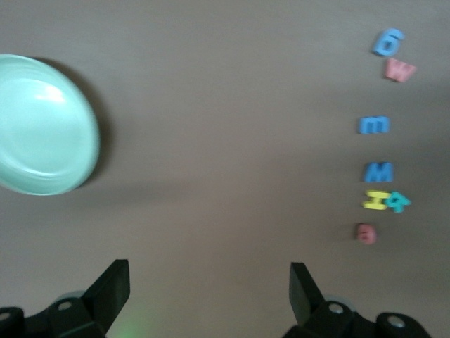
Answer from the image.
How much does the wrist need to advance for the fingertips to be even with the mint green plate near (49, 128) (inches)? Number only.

9.5

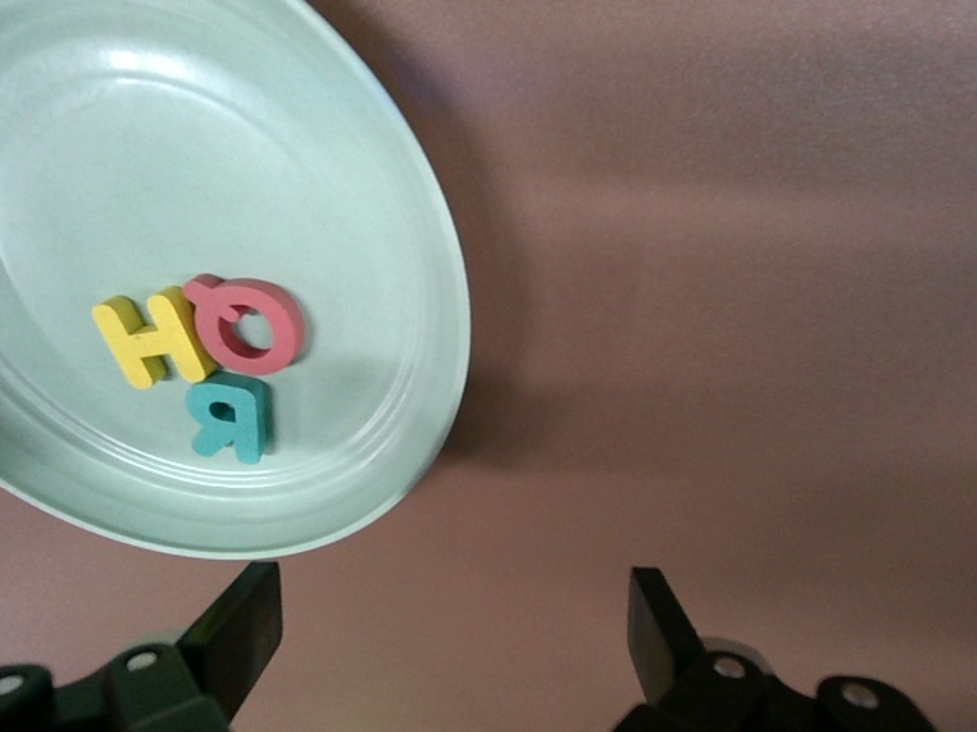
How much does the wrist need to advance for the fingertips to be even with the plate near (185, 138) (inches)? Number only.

0.6

